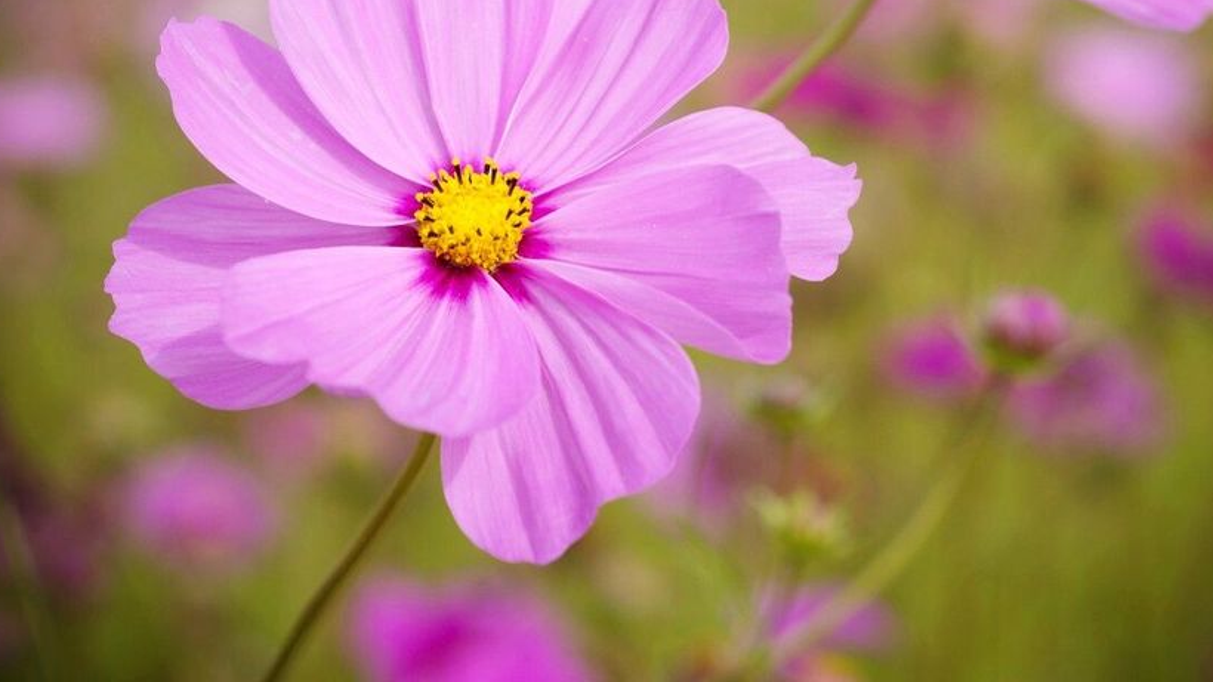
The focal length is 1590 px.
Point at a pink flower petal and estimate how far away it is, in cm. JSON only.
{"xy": [389, 333], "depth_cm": 15.5}
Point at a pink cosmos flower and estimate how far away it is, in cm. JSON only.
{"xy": [474, 209], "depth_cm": 16.7}
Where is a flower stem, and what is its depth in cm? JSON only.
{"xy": [898, 543], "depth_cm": 21.9}
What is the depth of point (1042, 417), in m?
0.409
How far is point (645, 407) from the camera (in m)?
0.154
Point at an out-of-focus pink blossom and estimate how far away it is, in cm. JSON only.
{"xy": [869, 104], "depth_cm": 40.2}
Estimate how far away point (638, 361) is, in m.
0.155
